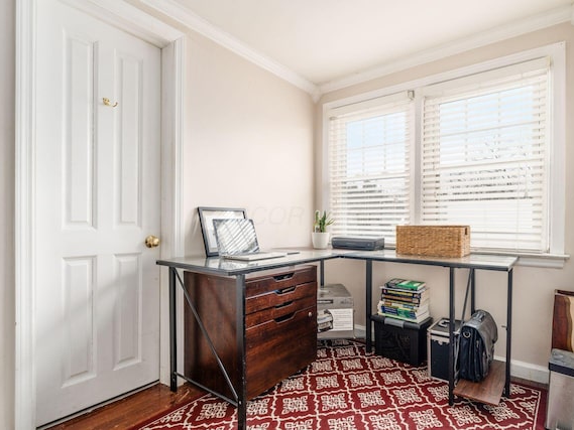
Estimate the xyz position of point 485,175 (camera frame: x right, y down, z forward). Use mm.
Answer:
(1436, -284, 2385)

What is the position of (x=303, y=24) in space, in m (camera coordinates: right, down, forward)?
(0.11, -1.29, 2.27)

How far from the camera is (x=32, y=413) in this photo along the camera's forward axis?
64.7 inches

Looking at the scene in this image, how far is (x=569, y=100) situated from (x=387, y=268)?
168cm

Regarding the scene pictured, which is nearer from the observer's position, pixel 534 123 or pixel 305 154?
pixel 534 123

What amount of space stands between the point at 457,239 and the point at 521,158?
2.38 ft

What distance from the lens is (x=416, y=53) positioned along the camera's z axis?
2643 millimetres

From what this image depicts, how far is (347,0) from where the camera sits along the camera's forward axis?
78.9 inches

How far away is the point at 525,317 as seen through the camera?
7.29ft

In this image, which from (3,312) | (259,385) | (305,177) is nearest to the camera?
(3,312)

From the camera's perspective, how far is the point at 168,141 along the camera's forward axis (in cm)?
218

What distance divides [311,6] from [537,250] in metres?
2.15

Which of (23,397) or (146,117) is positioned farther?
(146,117)

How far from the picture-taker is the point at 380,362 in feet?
8.09

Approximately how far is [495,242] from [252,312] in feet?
5.84

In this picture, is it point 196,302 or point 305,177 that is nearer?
point 196,302

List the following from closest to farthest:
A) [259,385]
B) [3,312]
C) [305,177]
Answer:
[3,312] < [259,385] < [305,177]

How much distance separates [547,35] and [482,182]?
1.01 meters

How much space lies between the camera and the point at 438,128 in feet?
8.57

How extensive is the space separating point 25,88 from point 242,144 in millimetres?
1342

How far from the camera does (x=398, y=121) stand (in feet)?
9.29

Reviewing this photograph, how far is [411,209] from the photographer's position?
2.76 metres

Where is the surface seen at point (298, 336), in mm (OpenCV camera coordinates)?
(74, 797, 2192)
